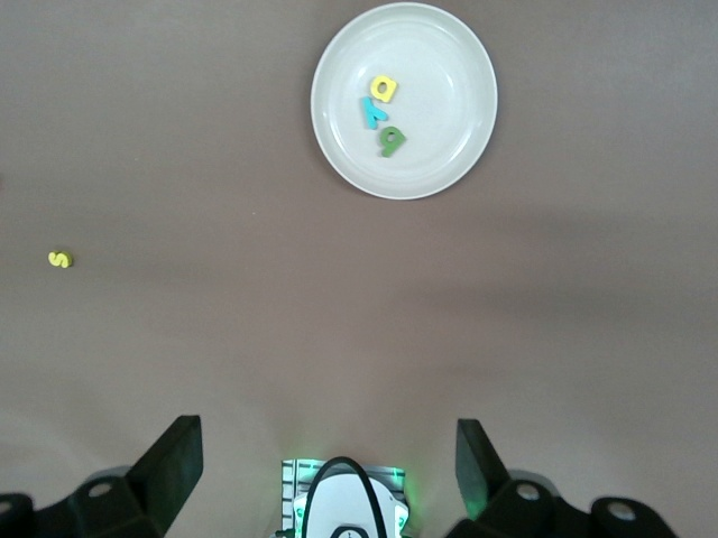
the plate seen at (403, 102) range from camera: 47.9 cm
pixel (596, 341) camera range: 57.9 cm
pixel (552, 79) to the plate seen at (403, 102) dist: 16.3 cm
